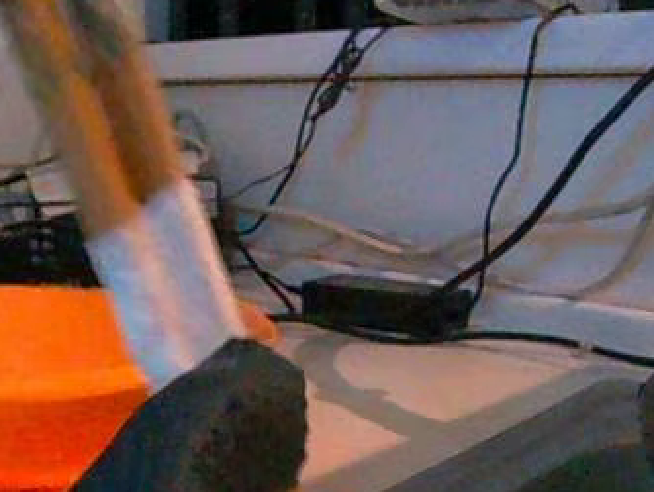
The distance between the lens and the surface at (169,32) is 87 centimeters.
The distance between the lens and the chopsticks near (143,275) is 10 centimeters.
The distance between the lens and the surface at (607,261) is 54 centimeters.
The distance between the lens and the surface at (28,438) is 28 centimeters.
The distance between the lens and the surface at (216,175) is 80 centimeters.
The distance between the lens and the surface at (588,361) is 52 centimeters.
